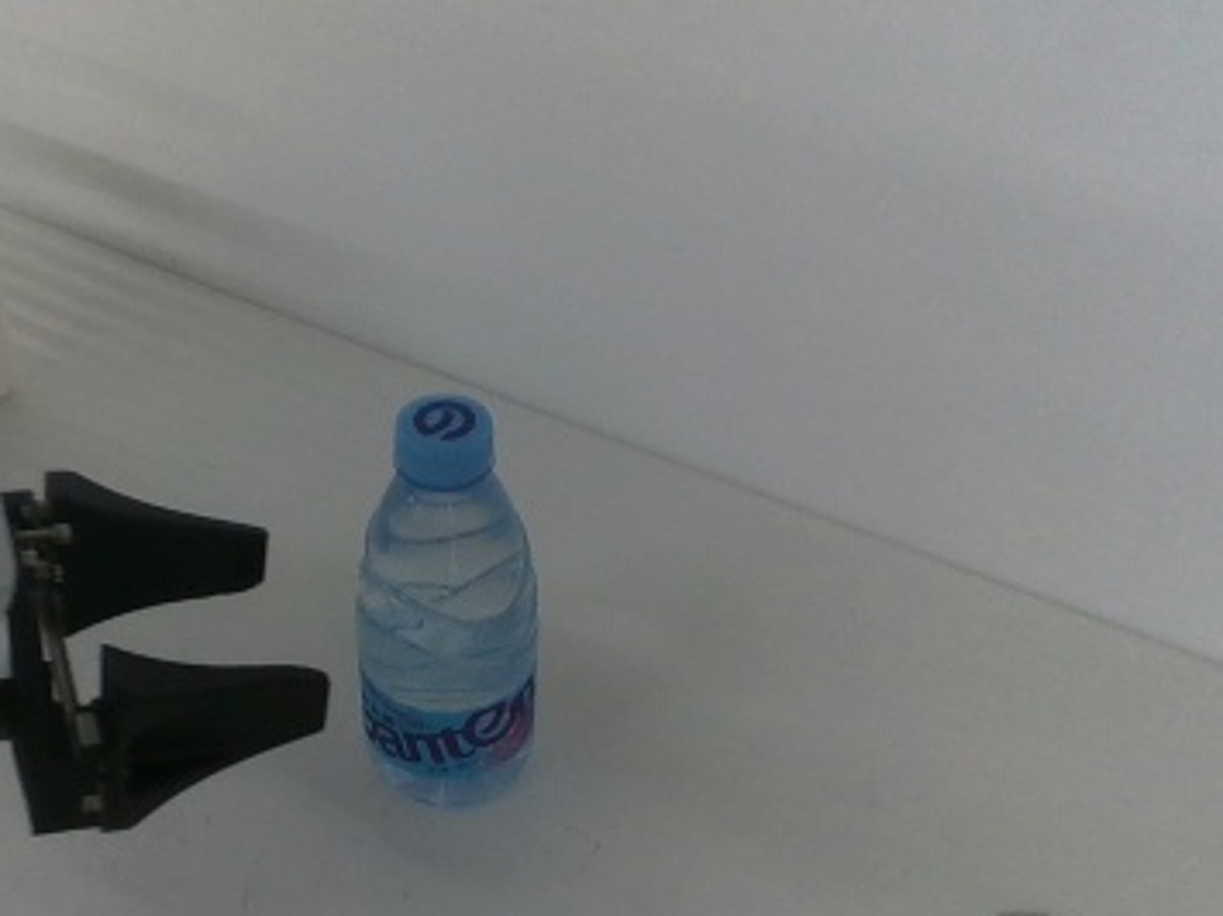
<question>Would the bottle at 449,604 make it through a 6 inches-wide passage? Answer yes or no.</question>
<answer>Yes.</answer>
